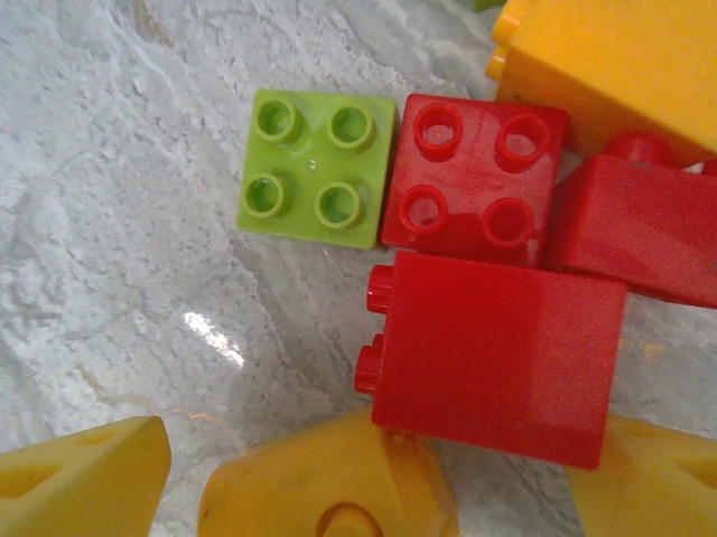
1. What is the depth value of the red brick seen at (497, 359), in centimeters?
7 cm
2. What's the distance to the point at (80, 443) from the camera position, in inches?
3 in
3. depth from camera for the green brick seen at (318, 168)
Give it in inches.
4 in
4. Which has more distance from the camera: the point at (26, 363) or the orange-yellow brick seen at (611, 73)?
the point at (26, 363)
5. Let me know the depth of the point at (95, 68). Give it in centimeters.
13 cm
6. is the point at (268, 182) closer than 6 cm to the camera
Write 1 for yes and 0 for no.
0
